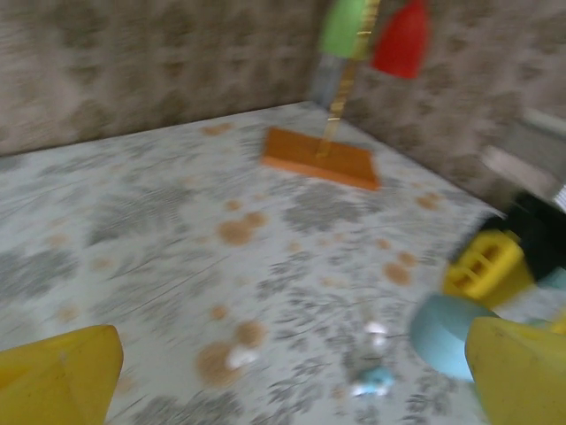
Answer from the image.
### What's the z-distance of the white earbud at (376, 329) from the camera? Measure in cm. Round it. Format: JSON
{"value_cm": 38}

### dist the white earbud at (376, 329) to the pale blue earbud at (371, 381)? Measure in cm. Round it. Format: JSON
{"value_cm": 7}

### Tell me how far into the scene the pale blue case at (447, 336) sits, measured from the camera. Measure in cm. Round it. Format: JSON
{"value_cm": 16}

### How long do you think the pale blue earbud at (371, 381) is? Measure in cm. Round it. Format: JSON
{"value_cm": 4}

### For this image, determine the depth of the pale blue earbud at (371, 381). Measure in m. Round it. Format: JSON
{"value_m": 0.32}

